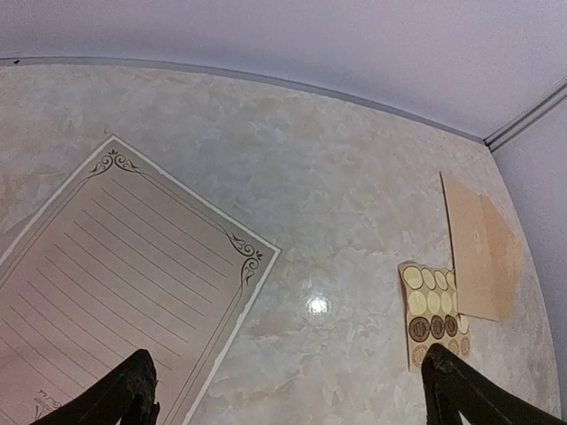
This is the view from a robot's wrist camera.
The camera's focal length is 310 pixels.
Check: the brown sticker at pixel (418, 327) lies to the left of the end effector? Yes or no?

No.

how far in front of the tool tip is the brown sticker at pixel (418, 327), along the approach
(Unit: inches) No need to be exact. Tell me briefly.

Approximately 6 in.

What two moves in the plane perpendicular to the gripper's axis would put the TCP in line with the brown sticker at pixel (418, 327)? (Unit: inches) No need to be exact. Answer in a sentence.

Go 6 in right and 6 in down.

